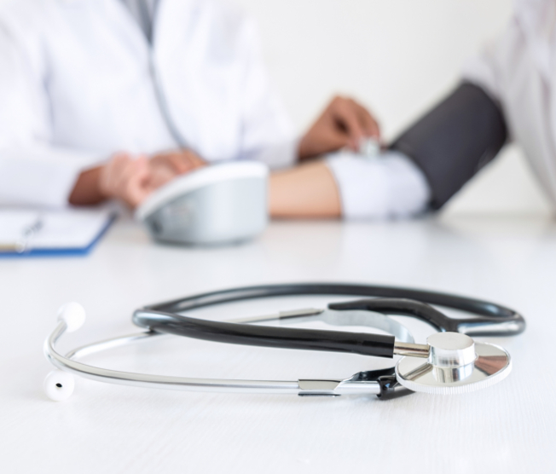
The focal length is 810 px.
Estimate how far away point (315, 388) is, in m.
0.369
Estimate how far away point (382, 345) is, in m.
0.375
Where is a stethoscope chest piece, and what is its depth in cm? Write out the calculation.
Location: (454, 366)
Opposite edges: (396, 372), (510, 360)
Size in pixels = sqrt((510 - 396)^2 + (372 - 360)^2) = 115 px
Actual size: about 5.3 cm
Distance from the camera = focal length * actual size / size in pixels = 810 * 5.3 / 115 = 37.3 cm
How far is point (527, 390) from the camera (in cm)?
38.9
